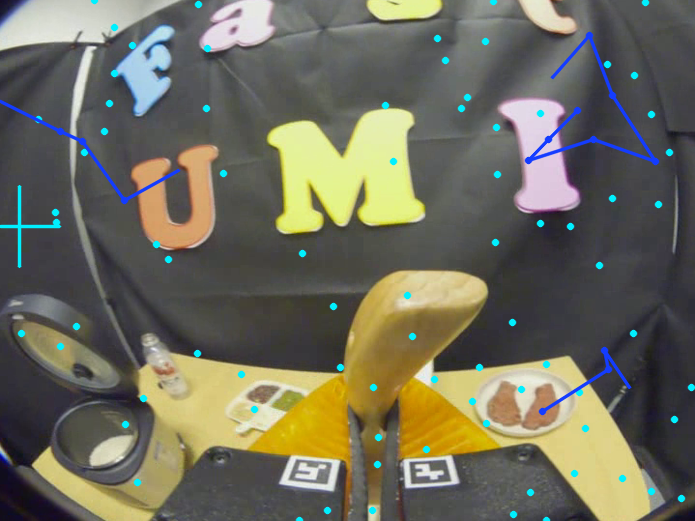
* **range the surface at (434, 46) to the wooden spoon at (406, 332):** 80.4 cm
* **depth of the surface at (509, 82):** 55.4 cm
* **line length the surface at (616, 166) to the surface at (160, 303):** 137.5 cm
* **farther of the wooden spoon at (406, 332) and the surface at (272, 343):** The surface at (272, 343)
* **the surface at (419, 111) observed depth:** 62.4 cm
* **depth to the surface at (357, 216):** 70.6 cm
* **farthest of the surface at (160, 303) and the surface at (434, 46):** The surface at (160, 303)
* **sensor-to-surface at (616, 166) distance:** 52.8 cm
